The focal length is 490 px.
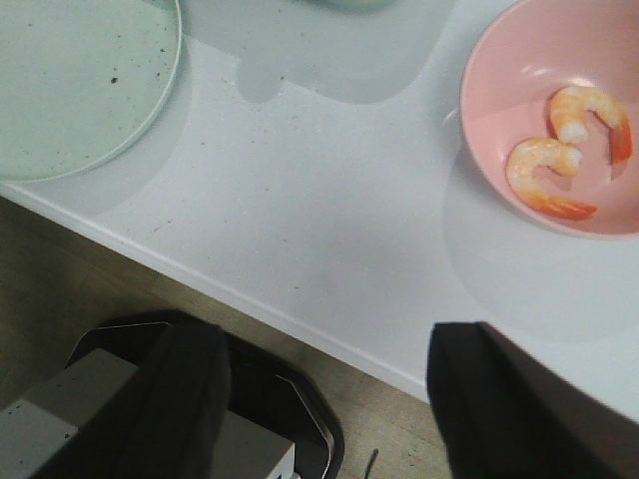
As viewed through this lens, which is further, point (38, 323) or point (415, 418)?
point (38, 323)

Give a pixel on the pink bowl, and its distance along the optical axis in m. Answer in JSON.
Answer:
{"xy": [498, 91], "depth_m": 0.286}

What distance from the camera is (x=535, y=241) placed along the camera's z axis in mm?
291

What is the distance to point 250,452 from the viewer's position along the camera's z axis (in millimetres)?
765

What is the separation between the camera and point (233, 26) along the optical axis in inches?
12.97

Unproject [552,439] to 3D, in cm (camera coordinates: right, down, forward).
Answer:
(3.4, 3.1, 7.2)

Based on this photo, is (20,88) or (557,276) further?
(20,88)

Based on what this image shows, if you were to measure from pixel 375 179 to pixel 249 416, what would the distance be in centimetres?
76.1

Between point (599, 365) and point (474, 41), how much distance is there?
20.9 centimetres

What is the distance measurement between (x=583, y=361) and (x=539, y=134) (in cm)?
13.2

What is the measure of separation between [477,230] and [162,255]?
0.628 ft

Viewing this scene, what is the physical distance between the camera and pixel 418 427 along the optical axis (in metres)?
1.04

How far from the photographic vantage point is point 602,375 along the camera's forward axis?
274 mm

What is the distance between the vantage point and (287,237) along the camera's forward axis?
300mm

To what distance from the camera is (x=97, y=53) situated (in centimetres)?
32.6

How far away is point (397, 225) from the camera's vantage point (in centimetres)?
29.8

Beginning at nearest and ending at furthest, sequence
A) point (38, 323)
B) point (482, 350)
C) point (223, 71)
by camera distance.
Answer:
point (482, 350) → point (223, 71) → point (38, 323)

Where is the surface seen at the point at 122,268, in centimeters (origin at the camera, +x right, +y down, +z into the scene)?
(-45.0, 9.5, 114.6)
